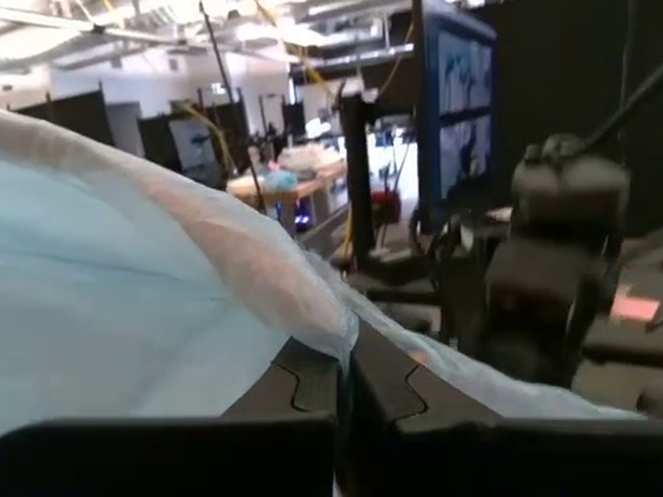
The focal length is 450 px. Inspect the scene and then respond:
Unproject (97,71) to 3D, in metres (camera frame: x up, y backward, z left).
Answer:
(1.729, -4.182, 2.284)

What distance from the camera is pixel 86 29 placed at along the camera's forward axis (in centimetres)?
397.3

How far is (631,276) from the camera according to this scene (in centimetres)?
104.4

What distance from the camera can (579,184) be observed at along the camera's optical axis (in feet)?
0.902

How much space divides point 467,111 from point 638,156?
1243 millimetres

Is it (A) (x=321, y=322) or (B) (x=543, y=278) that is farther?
(B) (x=543, y=278)

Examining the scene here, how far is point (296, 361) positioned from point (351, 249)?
102.9 centimetres

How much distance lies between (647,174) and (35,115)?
148.15 inches

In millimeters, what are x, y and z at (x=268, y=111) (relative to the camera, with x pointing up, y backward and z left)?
(1431, -4641, 666)

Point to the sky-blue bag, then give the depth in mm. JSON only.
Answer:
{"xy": [329, 338], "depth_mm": 84}

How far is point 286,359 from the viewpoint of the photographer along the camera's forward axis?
0.075 metres

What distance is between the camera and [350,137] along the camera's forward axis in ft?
3.259

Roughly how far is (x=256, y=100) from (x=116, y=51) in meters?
1.433

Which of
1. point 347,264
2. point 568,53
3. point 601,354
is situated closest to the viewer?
point 601,354

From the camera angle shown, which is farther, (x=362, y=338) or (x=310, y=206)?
(x=310, y=206)

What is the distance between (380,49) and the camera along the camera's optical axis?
4.710m

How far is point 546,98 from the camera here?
1.921m

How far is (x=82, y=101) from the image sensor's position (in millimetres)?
3045
